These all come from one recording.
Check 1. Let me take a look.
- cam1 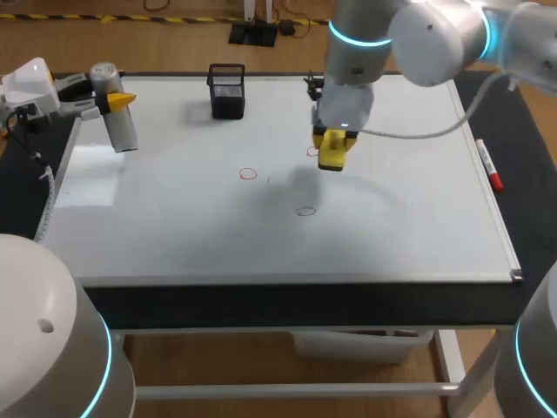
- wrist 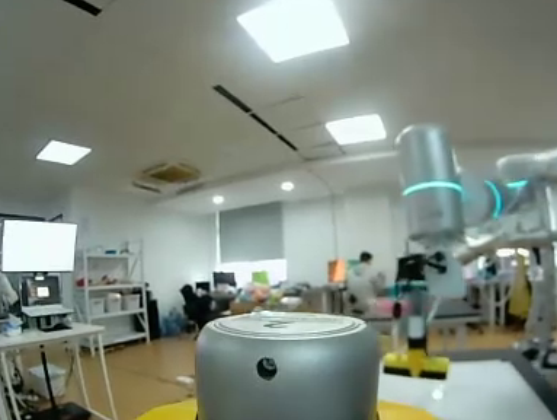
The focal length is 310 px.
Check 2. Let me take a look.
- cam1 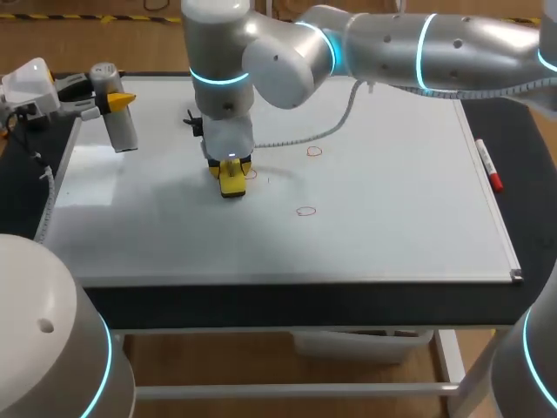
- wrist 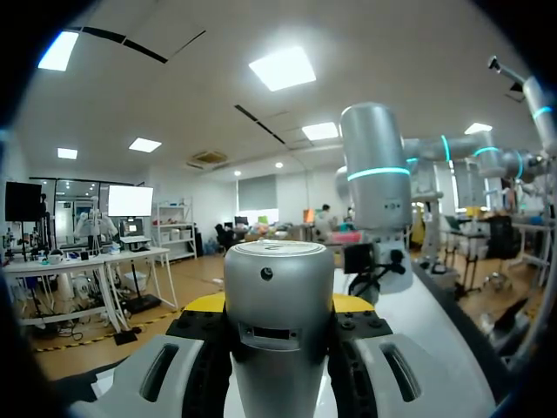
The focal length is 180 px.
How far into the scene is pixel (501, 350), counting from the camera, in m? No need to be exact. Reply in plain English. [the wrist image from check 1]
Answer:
Estimated at 0.6 m.
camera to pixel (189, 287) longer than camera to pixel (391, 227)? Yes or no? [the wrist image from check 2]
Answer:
Yes
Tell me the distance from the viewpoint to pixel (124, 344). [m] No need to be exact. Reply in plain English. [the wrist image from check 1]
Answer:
About 4.1 m from the camera.
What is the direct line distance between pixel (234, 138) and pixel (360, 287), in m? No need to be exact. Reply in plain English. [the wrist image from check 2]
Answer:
Looks like 3.7 m.
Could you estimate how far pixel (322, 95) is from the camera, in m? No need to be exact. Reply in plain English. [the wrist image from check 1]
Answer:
I'd say 2.8 m.
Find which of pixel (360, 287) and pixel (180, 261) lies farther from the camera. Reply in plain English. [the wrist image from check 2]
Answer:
Farther: pixel (180, 261)
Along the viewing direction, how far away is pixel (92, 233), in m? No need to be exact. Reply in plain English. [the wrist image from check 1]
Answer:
Roughly 4.4 m.
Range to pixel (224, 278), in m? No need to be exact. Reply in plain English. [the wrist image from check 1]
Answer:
6.0 m.
